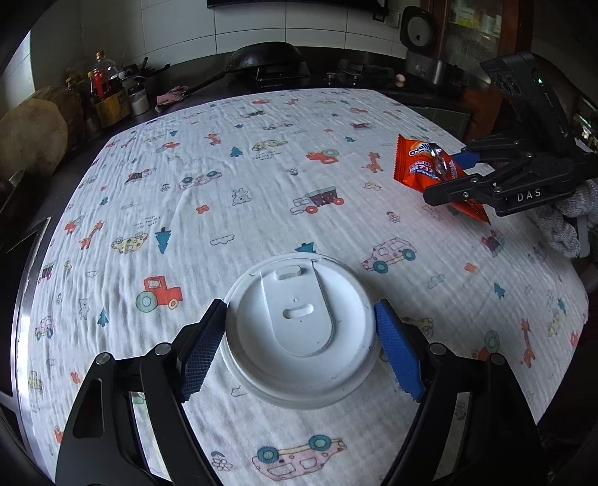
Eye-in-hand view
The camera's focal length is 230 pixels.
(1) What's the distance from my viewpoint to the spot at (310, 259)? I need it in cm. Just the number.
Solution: 13.0
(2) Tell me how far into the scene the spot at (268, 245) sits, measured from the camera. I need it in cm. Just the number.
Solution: 19.2
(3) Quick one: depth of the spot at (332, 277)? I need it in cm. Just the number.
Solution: 12.4
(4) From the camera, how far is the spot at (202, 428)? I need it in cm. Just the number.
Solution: 9.9
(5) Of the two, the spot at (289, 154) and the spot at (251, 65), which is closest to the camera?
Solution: spot at (289, 154)
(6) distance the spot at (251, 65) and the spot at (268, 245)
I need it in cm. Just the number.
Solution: 76.7
